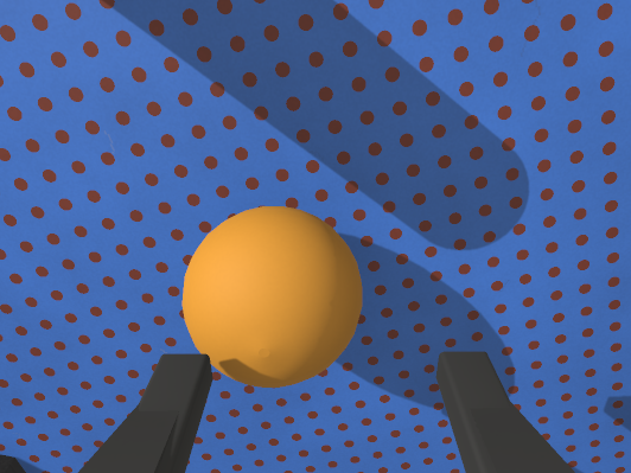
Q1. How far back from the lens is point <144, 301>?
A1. approximately 0.137 meters

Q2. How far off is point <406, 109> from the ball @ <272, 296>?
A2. approximately 0.059 meters

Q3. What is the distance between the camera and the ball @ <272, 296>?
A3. approximately 0.088 meters

